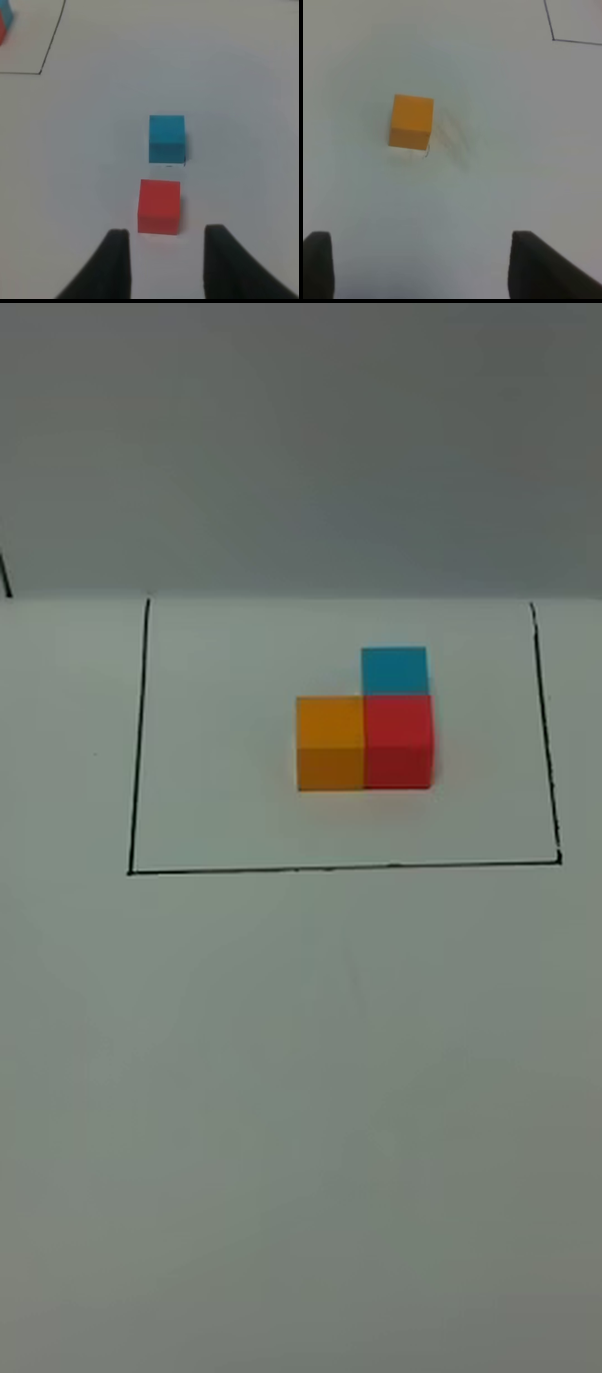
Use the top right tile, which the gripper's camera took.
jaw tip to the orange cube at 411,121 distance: 22cm
